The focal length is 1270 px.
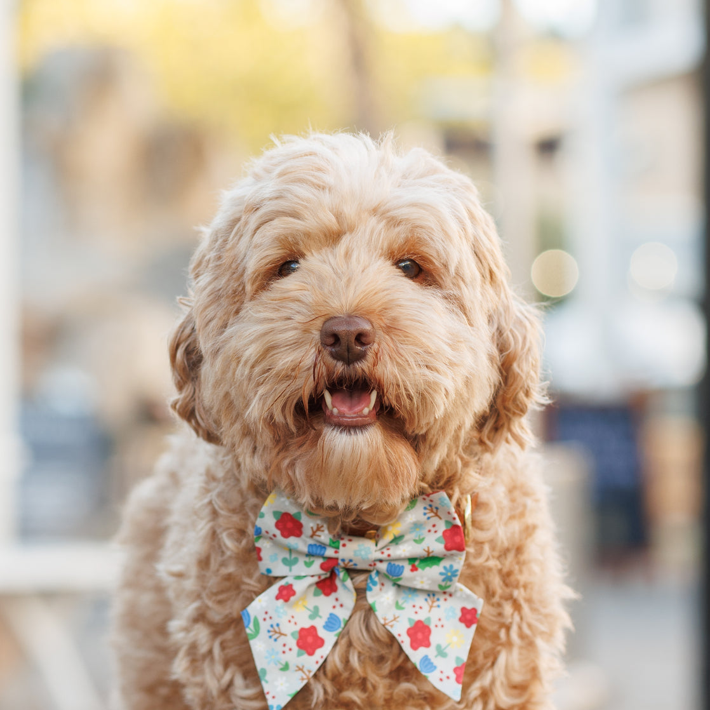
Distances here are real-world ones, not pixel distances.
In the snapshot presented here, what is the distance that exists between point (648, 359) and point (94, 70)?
27.1 feet

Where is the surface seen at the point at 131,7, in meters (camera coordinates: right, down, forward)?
(-3.78, -5.89, 21.55)

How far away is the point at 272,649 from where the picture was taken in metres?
1.93

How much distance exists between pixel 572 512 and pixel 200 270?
19.9 feet

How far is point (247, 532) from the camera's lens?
2.07 m

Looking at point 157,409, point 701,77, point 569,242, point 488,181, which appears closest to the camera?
point 701,77

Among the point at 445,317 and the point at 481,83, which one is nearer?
the point at 445,317

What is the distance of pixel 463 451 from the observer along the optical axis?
2052 mm

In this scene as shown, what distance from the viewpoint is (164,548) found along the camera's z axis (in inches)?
89.2

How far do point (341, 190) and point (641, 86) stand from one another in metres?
27.5

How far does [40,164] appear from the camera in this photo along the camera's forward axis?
40.4 feet

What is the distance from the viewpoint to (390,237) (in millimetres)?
1896

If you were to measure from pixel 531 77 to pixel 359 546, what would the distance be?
31351 mm

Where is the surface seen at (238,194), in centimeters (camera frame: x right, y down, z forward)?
(-19, -26, 204)

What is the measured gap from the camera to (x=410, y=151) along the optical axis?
2.05 metres

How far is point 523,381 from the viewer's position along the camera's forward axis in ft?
6.60

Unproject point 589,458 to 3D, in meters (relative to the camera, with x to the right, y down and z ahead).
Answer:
(2.24, 0.99, 12.13)

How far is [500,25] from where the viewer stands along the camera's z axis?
957cm

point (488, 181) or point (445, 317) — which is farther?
point (488, 181)

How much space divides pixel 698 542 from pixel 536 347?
3.62m

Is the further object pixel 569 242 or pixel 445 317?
pixel 569 242

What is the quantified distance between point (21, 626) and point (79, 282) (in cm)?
456

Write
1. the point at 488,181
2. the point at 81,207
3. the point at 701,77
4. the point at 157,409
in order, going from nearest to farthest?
1. the point at 701,77
2. the point at 157,409
3. the point at 81,207
4. the point at 488,181
